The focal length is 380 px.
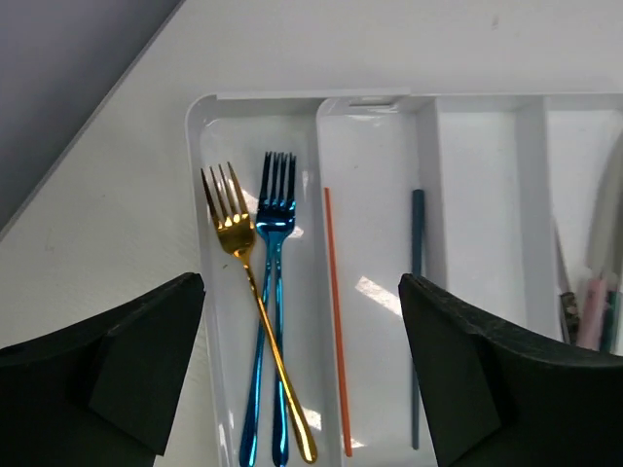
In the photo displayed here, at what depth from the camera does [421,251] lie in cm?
27.1

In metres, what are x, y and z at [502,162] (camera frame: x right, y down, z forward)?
(0.141, -0.057, 0.283)

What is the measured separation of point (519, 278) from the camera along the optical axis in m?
0.29

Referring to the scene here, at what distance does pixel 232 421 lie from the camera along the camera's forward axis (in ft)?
0.84

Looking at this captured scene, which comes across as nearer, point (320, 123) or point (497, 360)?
point (497, 360)

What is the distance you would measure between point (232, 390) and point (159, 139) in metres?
0.17

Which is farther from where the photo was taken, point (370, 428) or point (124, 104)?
point (370, 428)

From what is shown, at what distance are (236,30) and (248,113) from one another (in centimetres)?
6.1

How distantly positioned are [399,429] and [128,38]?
328mm

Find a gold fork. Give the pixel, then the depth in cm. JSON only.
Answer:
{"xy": [255, 293], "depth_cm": 25.3}

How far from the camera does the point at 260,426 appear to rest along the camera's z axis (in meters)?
0.26

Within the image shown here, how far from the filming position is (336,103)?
0.773 ft

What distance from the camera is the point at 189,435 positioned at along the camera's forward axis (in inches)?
9.96

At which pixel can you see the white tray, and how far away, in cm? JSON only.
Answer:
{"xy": [264, 97], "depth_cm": 21.8}

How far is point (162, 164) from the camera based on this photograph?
0.813 ft

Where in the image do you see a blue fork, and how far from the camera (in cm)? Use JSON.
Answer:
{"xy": [274, 224], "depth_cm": 25.1}

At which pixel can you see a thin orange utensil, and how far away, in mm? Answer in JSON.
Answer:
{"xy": [336, 322], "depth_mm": 262}

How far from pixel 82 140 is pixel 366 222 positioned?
19.4 centimetres

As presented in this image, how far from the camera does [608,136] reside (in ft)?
0.97

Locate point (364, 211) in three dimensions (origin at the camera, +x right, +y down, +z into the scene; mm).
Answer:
(35, -19, 266)
